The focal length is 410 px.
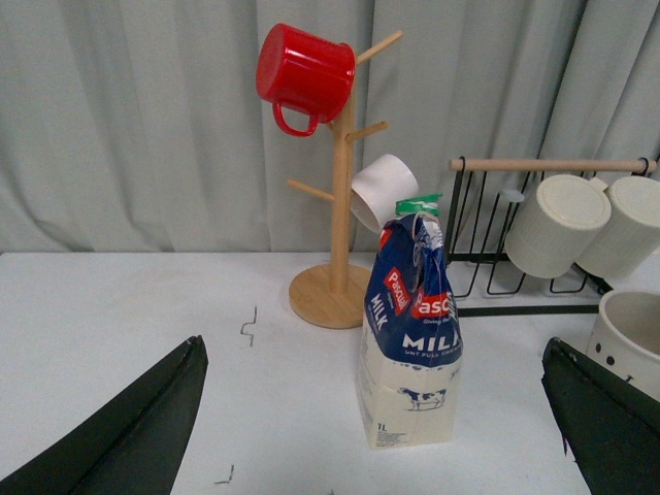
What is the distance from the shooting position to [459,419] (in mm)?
386

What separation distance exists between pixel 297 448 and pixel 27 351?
1.070ft

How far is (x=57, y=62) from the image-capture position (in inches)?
17.41

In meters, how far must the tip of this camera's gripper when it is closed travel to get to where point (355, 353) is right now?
0.37

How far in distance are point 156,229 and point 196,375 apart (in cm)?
55.2

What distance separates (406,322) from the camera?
10.95 inches

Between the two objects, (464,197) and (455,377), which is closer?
(455,377)

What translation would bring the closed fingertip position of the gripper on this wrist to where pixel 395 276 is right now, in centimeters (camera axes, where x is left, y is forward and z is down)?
(-4.2, 22.4, -0.3)

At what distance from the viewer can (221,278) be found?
57.3 centimetres

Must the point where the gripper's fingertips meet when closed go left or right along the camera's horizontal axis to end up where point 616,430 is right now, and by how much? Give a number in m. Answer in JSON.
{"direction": "right", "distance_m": 0.045}

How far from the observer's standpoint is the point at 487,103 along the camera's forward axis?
0.51 m

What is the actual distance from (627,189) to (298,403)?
1.371ft

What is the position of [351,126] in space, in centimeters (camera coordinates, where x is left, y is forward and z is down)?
(-2.1, 41.7, -13.0)

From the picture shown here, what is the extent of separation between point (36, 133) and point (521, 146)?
2.003ft

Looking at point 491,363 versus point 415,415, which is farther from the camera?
point 491,363

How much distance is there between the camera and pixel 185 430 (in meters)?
0.09

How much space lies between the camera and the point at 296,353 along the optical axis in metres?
0.46

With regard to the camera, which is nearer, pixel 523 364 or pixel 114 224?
pixel 523 364

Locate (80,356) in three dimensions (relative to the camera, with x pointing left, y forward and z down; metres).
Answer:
(0.273, 0.447, 0.112)

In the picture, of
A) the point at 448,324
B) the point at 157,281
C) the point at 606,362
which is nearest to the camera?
the point at 448,324

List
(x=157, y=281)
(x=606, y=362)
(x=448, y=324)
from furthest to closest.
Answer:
(x=157, y=281), (x=606, y=362), (x=448, y=324)

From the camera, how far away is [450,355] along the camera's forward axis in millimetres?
290

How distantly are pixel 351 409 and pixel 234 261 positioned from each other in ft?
0.99

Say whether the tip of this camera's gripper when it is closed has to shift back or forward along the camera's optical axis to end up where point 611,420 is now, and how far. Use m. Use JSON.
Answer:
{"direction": "back", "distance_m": 0.024}

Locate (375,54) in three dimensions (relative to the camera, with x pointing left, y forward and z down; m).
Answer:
(-0.045, 0.408, -0.199)

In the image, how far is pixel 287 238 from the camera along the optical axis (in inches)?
24.07

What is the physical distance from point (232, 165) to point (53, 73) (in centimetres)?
21.4
